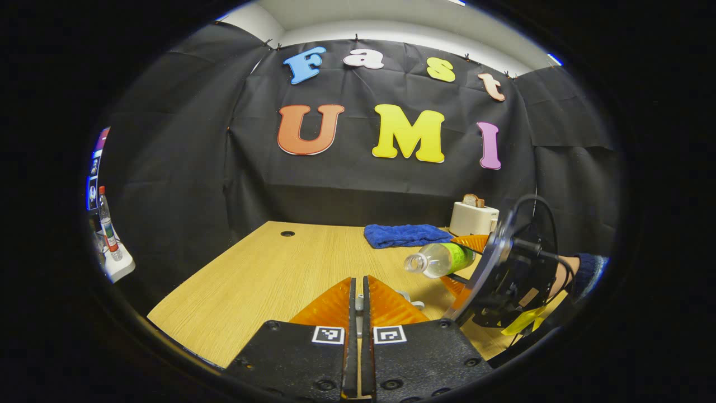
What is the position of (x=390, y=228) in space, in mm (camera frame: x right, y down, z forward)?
(118, 92, 631)

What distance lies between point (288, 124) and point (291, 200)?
1.269 feet

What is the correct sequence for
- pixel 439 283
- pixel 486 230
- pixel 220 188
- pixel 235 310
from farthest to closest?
1. pixel 220 188
2. pixel 486 230
3. pixel 439 283
4. pixel 235 310

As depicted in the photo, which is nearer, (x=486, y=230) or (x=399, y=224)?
(x=486, y=230)

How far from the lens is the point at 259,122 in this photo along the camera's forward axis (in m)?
0.659

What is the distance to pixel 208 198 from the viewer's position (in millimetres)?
576

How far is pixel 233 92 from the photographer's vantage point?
1.854 feet

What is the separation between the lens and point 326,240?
564mm

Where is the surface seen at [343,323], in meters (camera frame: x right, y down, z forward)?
(-0.008, 0.075, 0.079)

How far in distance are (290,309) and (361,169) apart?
0.611m

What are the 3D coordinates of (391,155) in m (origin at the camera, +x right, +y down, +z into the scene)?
(0.141, -0.238, 0.712)

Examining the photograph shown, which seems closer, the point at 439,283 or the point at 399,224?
the point at 439,283

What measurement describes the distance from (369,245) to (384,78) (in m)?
0.879

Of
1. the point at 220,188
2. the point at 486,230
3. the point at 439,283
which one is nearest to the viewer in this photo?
the point at 439,283

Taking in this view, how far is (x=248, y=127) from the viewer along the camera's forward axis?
0.653 m

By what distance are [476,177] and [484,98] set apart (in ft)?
1.995

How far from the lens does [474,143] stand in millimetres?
706

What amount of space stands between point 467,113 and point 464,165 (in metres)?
0.346

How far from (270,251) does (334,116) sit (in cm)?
64.9

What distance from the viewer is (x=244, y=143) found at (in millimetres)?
660

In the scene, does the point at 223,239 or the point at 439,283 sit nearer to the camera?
the point at 439,283

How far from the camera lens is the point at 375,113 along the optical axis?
0.692 meters

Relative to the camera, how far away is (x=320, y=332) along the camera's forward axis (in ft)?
0.209
